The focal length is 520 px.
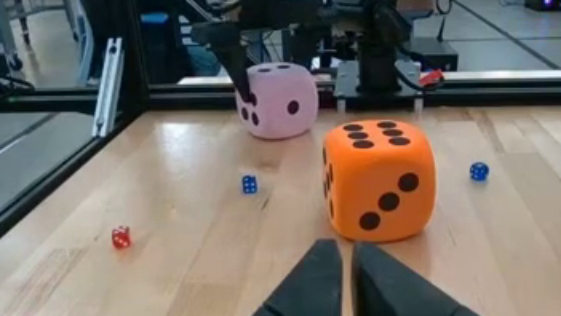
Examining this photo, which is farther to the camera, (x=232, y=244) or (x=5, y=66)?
(x=5, y=66)

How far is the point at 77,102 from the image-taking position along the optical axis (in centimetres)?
78.9

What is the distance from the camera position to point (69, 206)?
514mm

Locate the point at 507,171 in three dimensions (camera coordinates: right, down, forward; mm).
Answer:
(233, 14, 522)

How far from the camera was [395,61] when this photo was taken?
0.725 m

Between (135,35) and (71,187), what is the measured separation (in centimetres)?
28.2

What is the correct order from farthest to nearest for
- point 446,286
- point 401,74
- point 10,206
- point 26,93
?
point 26,93
point 401,74
point 10,206
point 446,286

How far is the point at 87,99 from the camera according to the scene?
78.0cm

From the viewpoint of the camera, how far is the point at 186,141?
0.656m

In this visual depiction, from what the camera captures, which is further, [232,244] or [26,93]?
[26,93]

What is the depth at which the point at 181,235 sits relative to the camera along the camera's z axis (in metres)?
0.448

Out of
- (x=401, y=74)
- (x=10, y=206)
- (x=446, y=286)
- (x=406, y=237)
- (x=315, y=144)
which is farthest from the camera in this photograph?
(x=401, y=74)

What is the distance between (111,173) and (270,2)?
0.851 ft

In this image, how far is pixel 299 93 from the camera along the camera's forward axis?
0.631m

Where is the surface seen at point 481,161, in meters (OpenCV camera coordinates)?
(0.215, 0.004, 0.546)

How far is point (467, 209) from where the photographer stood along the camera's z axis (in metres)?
0.455

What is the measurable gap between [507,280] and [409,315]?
0.330 meters

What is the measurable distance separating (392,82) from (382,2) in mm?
116

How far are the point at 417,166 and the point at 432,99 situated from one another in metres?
0.355

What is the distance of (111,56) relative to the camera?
73.3cm

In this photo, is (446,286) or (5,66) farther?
(5,66)

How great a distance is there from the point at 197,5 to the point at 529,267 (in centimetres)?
54.8

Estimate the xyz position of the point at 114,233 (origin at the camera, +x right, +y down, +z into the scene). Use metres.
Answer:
(-0.139, 0.064, 0.441)
